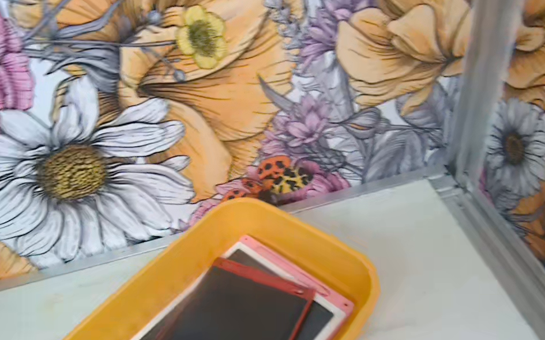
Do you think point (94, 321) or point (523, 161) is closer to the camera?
Point (94, 321)
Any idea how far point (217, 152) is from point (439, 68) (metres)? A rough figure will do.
0.33 m
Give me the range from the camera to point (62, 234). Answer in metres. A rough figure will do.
0.60 m
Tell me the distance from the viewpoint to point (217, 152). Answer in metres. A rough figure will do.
0.57 m
